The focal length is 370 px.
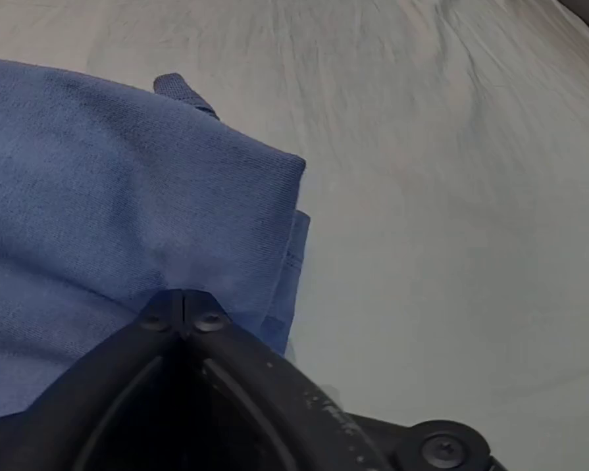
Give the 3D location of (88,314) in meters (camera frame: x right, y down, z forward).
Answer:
(-0.060, 0.027, 0.101)

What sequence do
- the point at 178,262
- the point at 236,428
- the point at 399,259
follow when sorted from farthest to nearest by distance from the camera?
the point at 399,259 → the point at 178,262 → the point at 236,428

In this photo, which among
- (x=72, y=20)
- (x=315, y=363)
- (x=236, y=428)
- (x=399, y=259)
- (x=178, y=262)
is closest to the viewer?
(x=236, y=428)

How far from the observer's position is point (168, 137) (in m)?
0.101

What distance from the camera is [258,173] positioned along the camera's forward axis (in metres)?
0.110

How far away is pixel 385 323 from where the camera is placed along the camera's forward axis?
0.149 meters

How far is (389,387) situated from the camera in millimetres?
137

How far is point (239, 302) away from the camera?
0.114 m

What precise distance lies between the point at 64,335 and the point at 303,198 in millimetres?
111

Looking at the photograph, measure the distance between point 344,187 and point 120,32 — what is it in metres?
0.169

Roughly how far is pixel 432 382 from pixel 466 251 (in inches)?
2.57

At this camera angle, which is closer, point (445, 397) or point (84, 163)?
point (84, 163)

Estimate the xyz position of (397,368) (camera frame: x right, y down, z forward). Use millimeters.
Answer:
(42, 52, 142)

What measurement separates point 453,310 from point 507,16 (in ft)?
1.447

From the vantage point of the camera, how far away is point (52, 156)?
0.090 meters

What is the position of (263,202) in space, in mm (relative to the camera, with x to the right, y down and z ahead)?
(-9, -10, 112)

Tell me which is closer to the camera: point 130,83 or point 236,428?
point 236,428

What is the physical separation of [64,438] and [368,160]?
0.172 meters

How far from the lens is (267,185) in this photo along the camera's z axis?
0.367ft

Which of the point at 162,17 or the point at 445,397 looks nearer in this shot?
the point at 445,397

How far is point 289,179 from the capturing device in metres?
0.115

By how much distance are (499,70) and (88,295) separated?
0.349 meters

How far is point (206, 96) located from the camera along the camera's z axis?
182 mm
